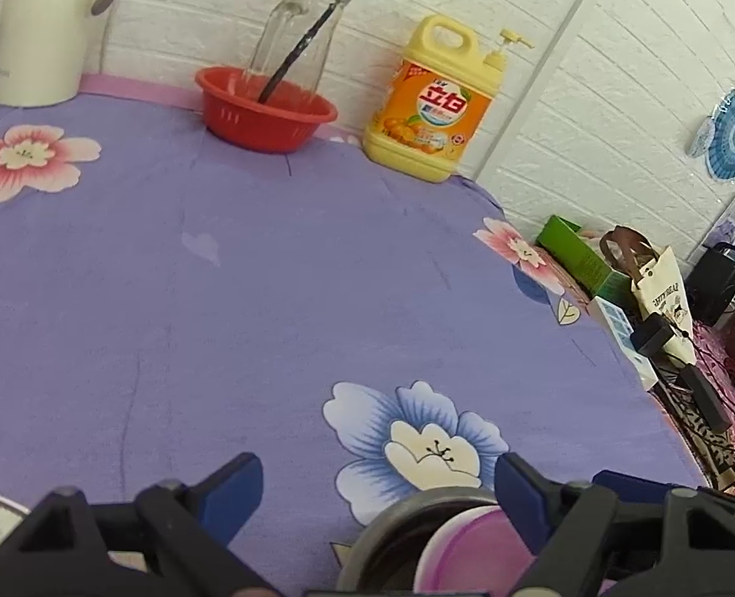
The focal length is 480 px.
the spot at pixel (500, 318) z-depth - 45 cm
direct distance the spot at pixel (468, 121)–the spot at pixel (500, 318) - 34 cm
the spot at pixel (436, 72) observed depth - 60 cm
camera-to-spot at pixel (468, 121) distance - 65 cm
